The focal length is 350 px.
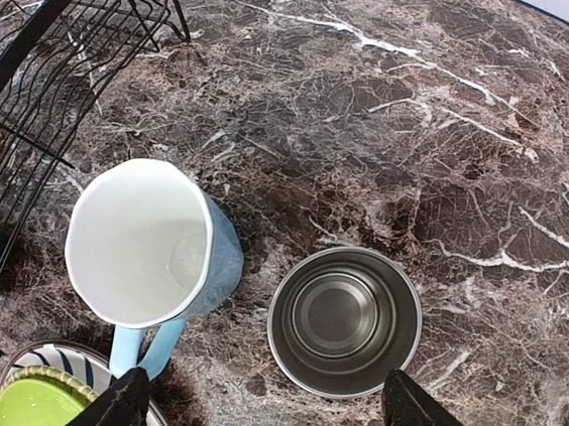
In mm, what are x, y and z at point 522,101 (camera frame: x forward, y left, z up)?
(272, -233, 108)

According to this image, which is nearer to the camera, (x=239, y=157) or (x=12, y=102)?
(x=239, y=157)

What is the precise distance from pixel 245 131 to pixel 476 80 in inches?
8.85

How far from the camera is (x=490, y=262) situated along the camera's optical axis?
0.241m

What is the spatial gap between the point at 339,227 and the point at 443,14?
0.856 ft

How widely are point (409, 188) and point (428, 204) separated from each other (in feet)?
0.065

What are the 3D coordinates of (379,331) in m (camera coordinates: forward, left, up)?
(0.232, -0.069, -0.085)

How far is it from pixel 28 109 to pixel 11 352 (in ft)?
0.906

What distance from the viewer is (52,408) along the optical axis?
192mm

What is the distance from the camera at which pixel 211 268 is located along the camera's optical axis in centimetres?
14.9

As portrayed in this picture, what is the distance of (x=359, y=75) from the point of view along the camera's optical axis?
28.9cm

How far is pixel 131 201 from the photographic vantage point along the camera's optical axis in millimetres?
182

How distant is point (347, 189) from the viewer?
264 mm

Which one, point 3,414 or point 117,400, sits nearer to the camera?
point 117,400

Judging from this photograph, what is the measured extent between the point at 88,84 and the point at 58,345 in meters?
0.268

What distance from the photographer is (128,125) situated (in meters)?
0.296

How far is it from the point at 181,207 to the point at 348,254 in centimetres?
11.2

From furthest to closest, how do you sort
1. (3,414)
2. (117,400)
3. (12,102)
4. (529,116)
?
1. (12,102)
2. (529,116)
3. (3,414)
4. (117,400)

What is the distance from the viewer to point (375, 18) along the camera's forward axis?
305 millimetres

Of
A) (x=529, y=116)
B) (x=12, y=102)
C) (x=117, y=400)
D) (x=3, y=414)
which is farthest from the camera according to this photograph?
(x=12, y=102)

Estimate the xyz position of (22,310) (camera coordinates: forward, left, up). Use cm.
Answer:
(26.1, 25.4, -9.6)

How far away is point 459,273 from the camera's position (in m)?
0.242

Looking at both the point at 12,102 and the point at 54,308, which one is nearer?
the point at 54,308
